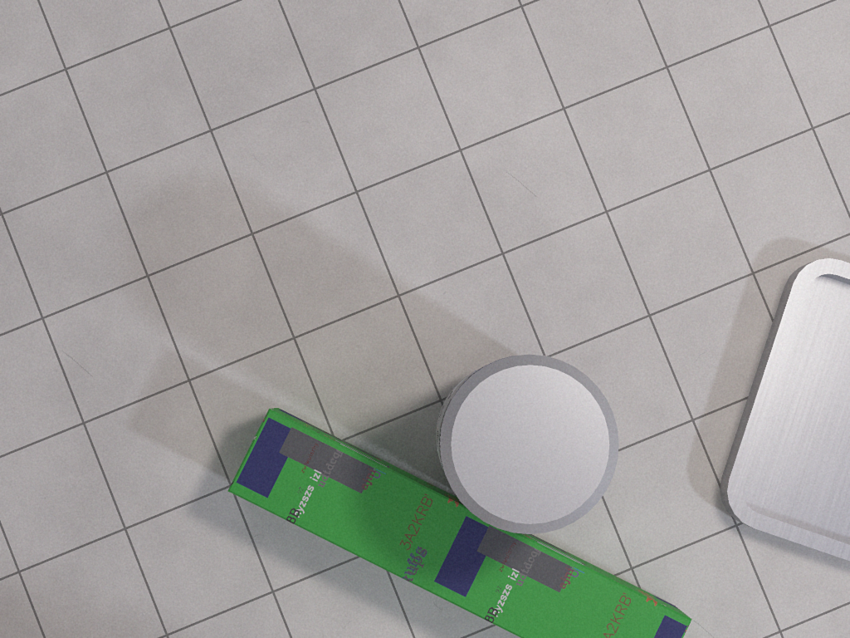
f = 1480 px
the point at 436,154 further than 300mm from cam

Yes

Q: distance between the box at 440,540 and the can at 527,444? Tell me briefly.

My estimate is 94mm.

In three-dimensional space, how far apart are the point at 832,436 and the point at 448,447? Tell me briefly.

About 210mm.

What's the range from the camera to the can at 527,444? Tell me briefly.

It's about 541mm away.

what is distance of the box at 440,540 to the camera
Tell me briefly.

The camera is 617mm from the box at 440,540.

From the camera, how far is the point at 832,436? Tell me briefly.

661mm from the camera.

